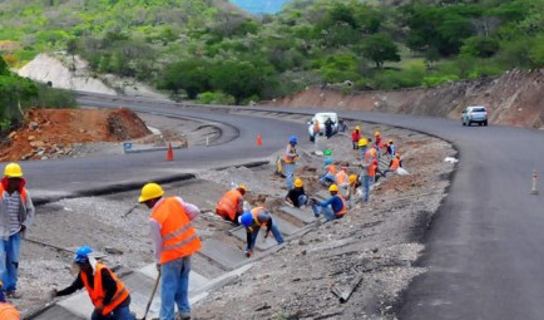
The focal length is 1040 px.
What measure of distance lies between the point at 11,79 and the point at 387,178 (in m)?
30.4

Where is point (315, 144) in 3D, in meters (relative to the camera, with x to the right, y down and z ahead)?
(2.04, -0.71, 49.06)

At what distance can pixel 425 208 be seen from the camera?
22.7 metres

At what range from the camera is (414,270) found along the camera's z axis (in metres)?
14.1

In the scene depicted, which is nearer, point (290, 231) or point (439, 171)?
point (290, 231)

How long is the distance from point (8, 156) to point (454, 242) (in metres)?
36.7

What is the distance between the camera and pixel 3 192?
13.5 m

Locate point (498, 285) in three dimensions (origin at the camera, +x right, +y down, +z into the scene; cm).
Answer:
(280, 155, 1290)

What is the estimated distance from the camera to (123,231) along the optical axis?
21376 mm

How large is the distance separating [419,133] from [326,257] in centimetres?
4059

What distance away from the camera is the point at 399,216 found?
22.0 meters

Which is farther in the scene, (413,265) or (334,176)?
(334,176)

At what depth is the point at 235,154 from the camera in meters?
40.8

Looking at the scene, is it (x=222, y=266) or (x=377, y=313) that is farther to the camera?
(x=222, y=266)

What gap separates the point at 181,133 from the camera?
2598 inches

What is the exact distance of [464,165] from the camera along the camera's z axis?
3492 centimetres

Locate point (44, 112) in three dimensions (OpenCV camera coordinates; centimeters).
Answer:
(-1208, -253, 5494)

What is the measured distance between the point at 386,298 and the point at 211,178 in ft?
62.5

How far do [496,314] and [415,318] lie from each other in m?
0.92

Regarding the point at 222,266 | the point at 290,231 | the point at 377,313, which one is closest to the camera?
the point at 377,313

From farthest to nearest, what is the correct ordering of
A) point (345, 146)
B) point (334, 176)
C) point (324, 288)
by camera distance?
point (345, 146) > point (334, 176) > point (324, 288)

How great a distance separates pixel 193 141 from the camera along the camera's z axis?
6044 centimetres

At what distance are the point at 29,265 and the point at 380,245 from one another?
5.78 m
